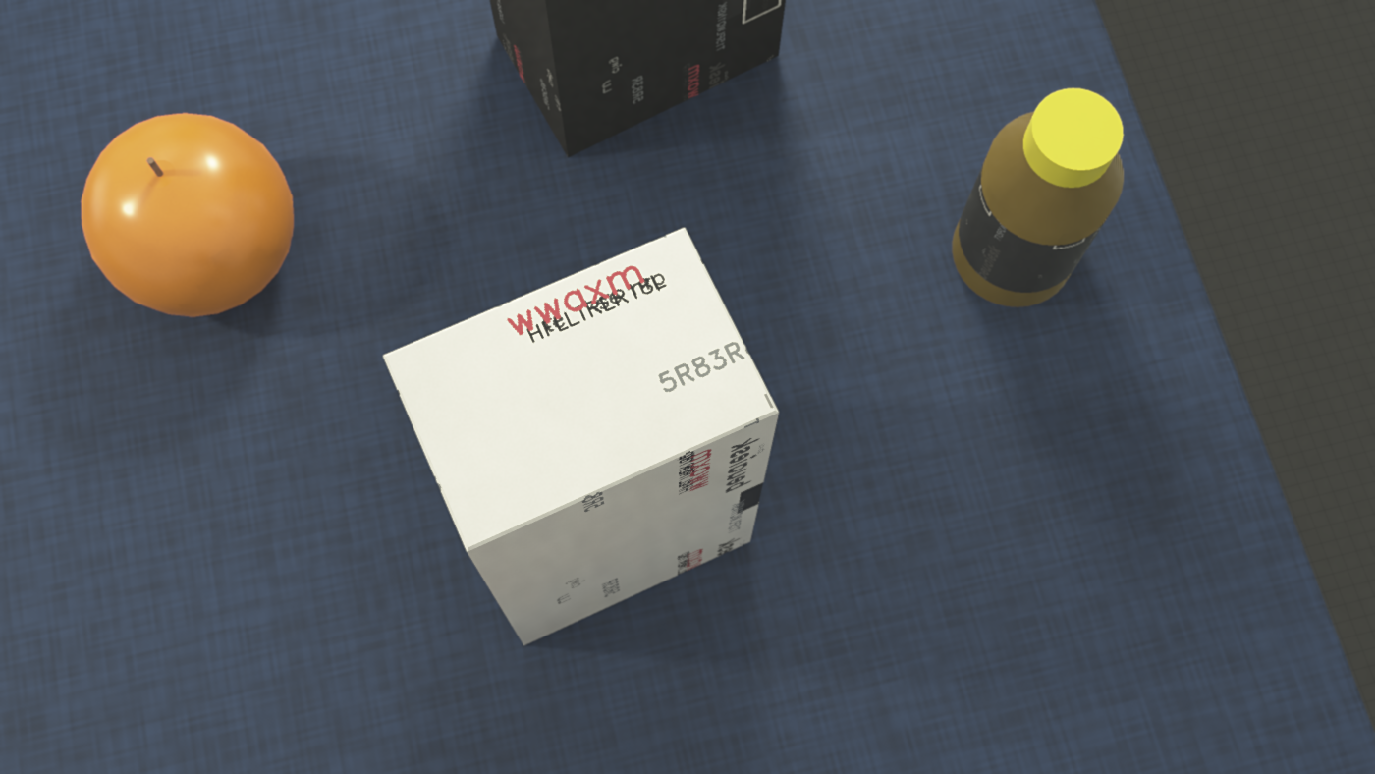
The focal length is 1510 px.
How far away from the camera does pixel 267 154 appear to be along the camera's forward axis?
1.814ft

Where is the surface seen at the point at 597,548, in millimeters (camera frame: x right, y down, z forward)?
(-27, 49, 454)

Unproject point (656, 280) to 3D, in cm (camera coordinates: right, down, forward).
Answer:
(-0.9, -2.9, 41.4)

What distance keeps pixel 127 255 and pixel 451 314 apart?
119mm

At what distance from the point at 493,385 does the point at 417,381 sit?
0.020 metres

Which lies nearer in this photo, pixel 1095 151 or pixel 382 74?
pixel 1095 151

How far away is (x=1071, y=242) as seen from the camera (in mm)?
527

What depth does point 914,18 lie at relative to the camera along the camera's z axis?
2.049 ft

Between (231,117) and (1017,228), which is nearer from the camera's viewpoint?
(1017,228)

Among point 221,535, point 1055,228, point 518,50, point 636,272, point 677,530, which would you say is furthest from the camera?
point 518,50

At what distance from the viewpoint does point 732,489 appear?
0.463 meters

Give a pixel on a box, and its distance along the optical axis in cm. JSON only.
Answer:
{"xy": [593, 433], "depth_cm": 40.0}

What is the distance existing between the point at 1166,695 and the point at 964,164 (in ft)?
0.715

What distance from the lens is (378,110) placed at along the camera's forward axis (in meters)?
0.609

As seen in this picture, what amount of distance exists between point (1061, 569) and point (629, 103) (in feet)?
0.791

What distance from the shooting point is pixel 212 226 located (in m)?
0.525

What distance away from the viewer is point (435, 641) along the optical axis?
541 mm

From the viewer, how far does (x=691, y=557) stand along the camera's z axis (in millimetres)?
531
